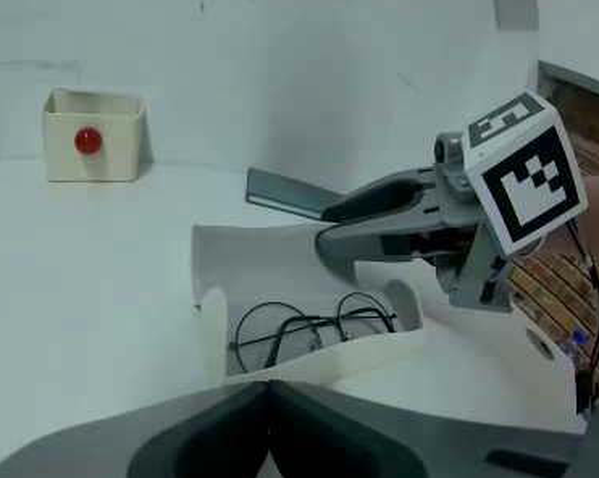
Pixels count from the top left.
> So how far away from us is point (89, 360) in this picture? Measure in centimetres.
9.5 cm.
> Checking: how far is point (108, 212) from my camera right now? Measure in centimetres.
21.1 cm.
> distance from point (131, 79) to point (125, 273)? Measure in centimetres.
32.1 cm.
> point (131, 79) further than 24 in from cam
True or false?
False.
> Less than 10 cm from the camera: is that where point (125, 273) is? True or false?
False.
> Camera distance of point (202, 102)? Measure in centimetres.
36.1 cm.
